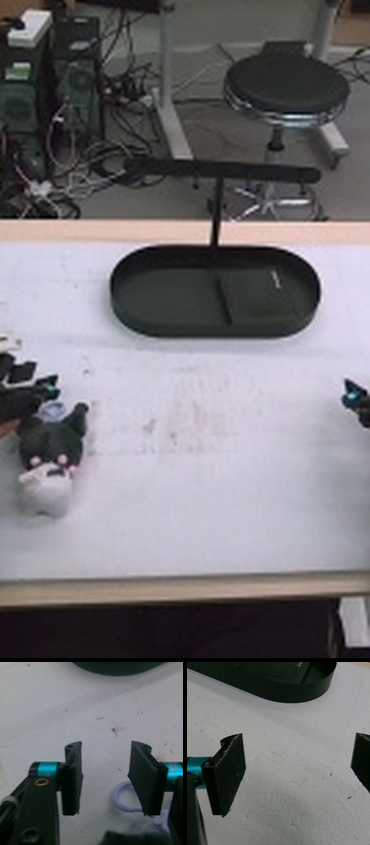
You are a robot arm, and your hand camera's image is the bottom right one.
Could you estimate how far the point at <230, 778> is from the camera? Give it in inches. 3.5 in.
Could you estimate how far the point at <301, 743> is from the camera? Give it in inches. 7.3 in.
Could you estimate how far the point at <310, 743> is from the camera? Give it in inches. 7.4 in.
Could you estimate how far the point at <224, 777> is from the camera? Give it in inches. 3.2 in.
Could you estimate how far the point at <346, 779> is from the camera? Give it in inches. 6.4 in.
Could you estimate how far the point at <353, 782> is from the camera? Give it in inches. 6.3 in.
